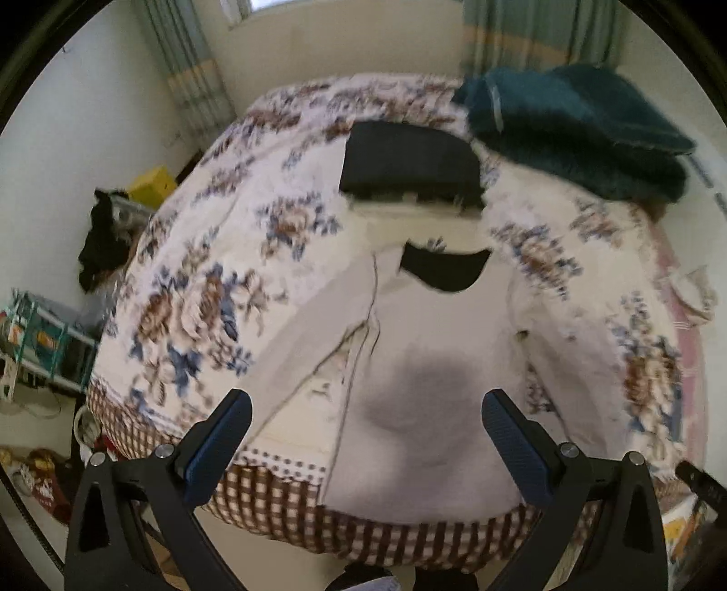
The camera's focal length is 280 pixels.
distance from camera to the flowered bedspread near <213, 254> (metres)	0.60
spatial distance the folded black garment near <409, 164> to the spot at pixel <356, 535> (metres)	0.68
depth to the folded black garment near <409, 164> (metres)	0.51
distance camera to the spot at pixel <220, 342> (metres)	0.51
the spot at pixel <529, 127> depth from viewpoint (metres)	0.56
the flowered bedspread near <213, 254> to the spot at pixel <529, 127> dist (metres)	0.92
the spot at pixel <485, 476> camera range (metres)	0.35
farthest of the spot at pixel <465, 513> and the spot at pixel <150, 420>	spot at pixel <150, 420>
